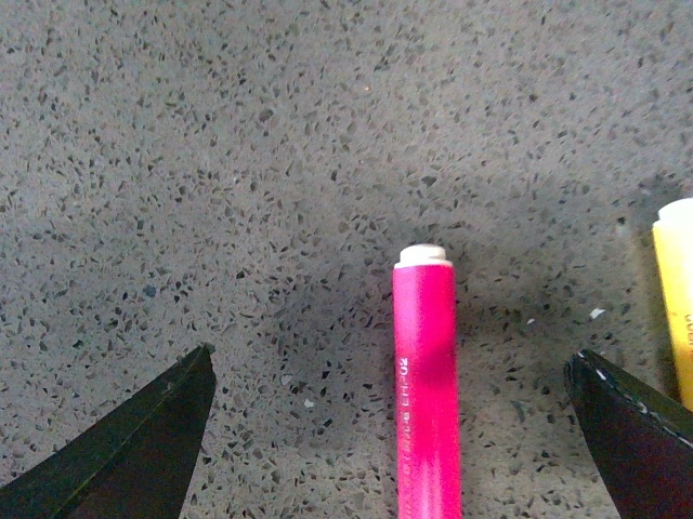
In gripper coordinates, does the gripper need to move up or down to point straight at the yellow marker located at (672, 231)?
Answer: Up
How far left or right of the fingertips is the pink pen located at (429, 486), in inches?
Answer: 0.5 in to the right
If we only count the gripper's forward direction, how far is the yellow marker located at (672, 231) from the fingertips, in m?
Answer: About 0.019 m
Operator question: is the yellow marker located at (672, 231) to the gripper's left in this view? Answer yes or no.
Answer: No
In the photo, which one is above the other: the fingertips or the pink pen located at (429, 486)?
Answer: The fingertips
